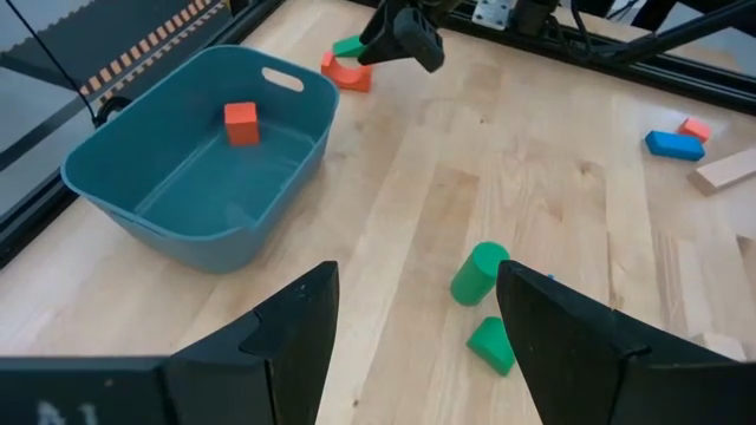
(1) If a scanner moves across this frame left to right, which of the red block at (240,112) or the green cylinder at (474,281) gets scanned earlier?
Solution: The red block
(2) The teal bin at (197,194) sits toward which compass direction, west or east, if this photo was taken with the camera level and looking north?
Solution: West
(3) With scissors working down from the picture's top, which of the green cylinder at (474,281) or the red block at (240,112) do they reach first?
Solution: The red block
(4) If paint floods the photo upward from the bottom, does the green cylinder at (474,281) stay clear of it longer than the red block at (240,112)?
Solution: No
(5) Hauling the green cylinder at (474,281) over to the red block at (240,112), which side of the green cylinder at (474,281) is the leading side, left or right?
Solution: Left
